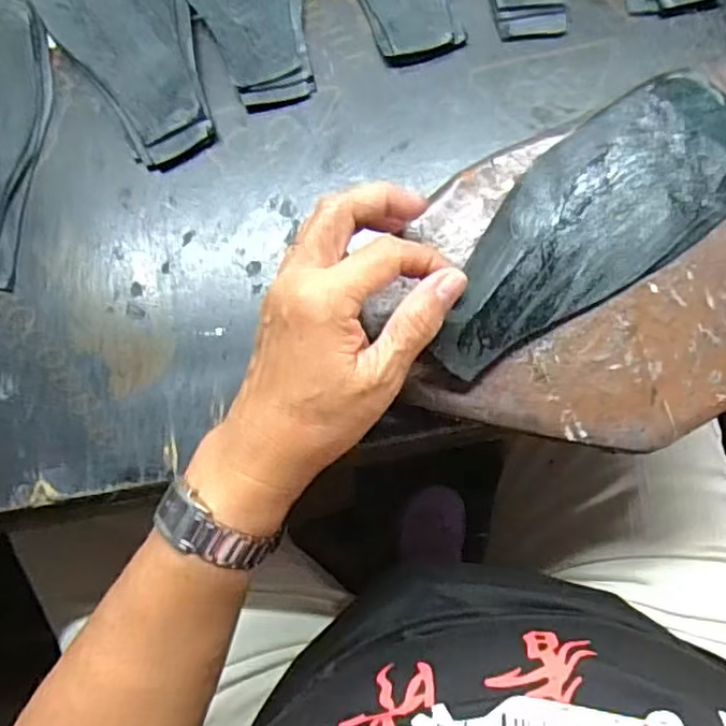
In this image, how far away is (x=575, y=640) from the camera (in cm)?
28.4

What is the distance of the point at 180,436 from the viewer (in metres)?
0.36

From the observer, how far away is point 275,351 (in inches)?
11.94

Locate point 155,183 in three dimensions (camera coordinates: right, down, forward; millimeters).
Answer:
(-116, -101, 397)

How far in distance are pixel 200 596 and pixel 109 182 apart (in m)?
0.23

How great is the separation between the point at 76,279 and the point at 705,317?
0.33 m

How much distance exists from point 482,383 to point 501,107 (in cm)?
17.0

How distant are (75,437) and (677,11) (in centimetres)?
41.6

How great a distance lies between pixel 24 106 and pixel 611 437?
37.3 cm

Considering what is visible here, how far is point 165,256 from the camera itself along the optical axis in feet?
1.26

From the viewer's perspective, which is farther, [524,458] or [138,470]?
[524,458]

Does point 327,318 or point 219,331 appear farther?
point 219,331

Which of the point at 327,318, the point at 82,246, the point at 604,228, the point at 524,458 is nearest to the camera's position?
the point at 327,318

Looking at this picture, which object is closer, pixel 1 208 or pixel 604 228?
pixel 604 228

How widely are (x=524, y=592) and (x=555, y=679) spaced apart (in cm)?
9.4

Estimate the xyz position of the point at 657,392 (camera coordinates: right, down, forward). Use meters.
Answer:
(0.147, 0.015, 0.330)

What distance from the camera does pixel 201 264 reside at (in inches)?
15.13

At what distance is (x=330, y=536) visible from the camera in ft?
3.36

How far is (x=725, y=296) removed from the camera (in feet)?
1.11

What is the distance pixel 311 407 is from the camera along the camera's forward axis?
29.6cm

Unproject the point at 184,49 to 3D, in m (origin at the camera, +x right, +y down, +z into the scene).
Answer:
(-0.101, -0.179, 0.405)

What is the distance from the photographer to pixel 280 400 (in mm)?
301

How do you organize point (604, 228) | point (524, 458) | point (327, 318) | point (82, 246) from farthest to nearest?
point (524, 458) > point (82, 246) > point (604, 228) > point (327, 318)
